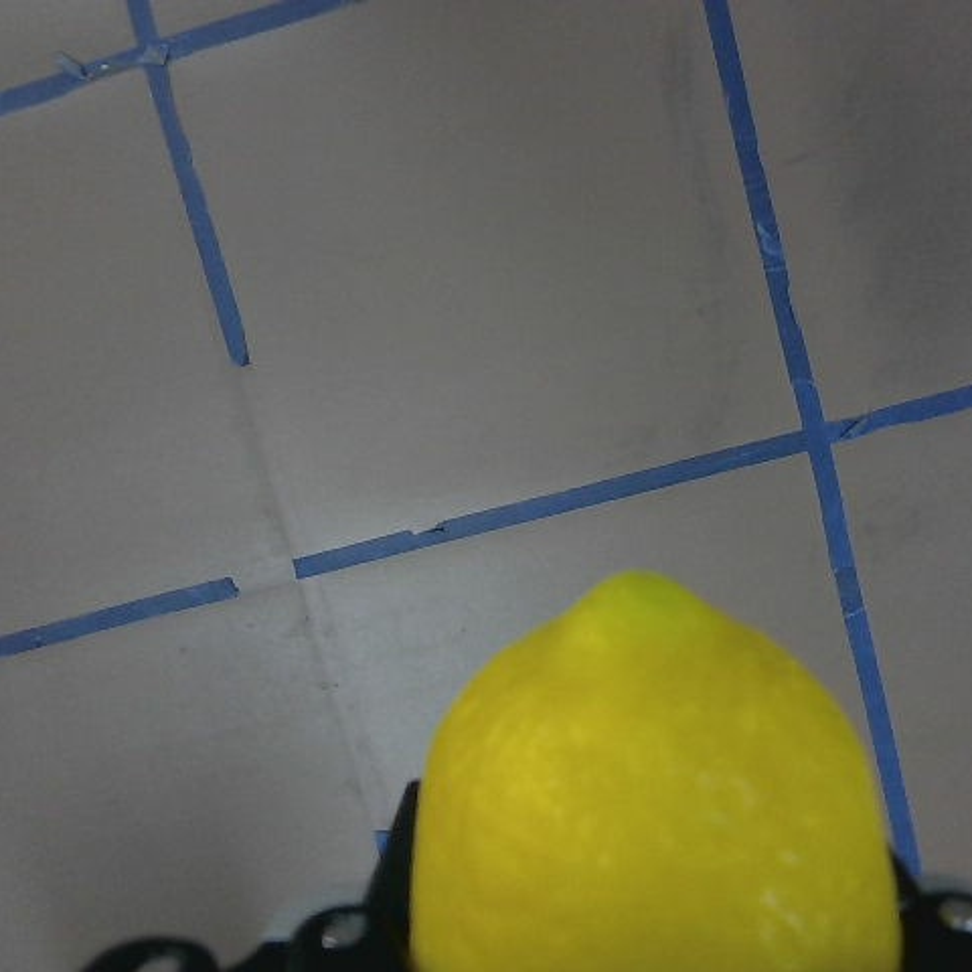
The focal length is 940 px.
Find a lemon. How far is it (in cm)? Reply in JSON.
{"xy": [651, 794], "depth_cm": 9.7}
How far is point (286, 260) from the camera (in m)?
0.425
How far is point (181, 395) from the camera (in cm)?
43.7
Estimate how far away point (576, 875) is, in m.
0.095
